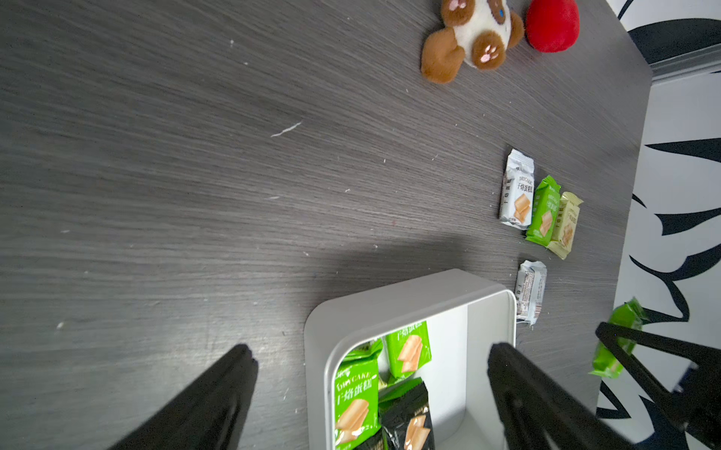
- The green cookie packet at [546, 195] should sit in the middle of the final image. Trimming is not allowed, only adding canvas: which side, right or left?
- Right
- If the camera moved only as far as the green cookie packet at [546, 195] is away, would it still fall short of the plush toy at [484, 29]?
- No
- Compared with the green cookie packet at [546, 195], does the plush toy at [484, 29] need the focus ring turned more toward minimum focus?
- Yes
